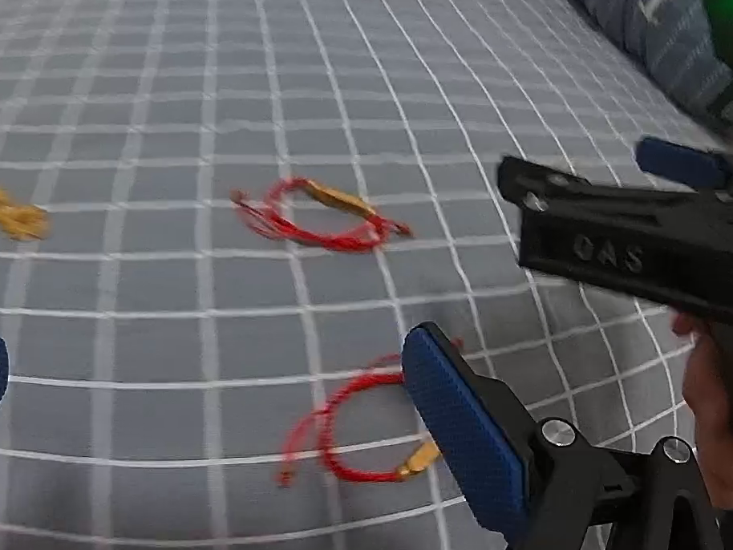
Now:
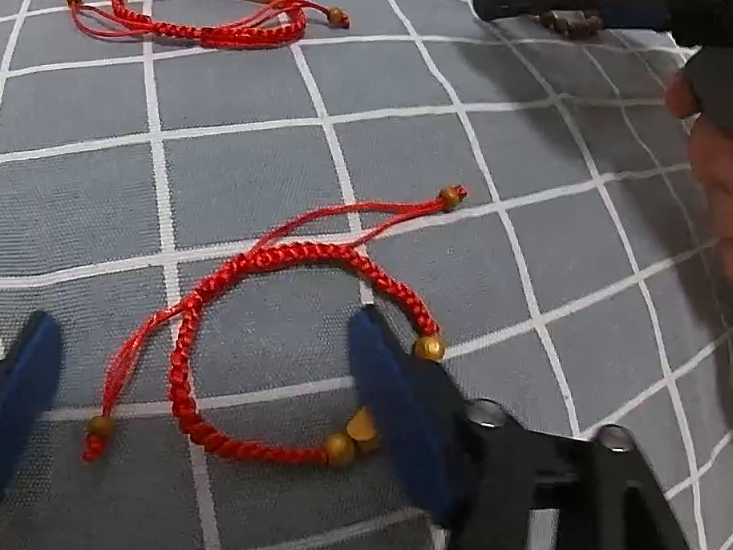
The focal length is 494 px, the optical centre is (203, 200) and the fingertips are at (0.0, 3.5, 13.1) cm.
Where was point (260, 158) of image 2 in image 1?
[363, 326]
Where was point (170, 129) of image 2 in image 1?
[313, 304]
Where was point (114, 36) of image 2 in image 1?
[269, 233]
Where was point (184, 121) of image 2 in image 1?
[321, 300]
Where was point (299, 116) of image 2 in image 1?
[381, 299]
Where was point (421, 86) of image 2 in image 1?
[449, 277]
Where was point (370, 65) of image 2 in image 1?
[422, 265]
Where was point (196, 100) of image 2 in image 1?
[326, 287]
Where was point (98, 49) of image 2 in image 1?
[259, 241]
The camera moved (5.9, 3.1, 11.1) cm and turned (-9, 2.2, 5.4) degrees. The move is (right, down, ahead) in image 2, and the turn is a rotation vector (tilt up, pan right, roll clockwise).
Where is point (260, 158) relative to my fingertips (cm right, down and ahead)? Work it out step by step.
Match in image 1: (363, 326)
Lens distortion: too large to triangulate
Estimated depth ≈ 13.7 cm
Right of the camera = (x - centre x) * depth / focal length = (260 - 203) * 13.7 / 494 = 1.6 cm
Down from the camera = (y - centre y) * depth / focal length = (158 - 200) * 13.7 / 494 = -1.2 cm
Offset = (right, down, depth) - fingertips = (1.6, -1.2, 13.7) - (0.0, 3.5, 13.1) = (1.6, -4.7, 0.6) cm
Between the fingers? no
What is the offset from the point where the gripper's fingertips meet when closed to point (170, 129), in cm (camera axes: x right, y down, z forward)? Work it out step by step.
Match in image 1: (313, 304)
Lens distortion: small
With the camera's turn undone = (313, 304) rotated by (9, -2.2, -5.4) degrees = (297, 215)
Shift in x = 297 - 170 = 127 px
Pixels from centre = 297 - 203 = 94 px
Depth = (focal length * move right - pixels from centre * move ahead) / shift = (494 * 5.9 - 94 * 11.1) / 127 = (2914.6 - 1043.4) / 127 = 1871.2 / 127 = 14.7 cm
Right of the camera = (x - centre x) * depth / focal length = (170 - 203) * 14.7 / 494 = -1.0 cm
Down from the camera = (y - centre y) * depth / focal length = (129 - 200) * 14.7 / 494 = -2.1 cm
Offset = (right, down, depth) - fingertips = (-1.0, -2.1, 14.7) - (0.0, 3.5, 13.1) = (-1.0, -5.6, 1.6) cm
Between the fingers? no
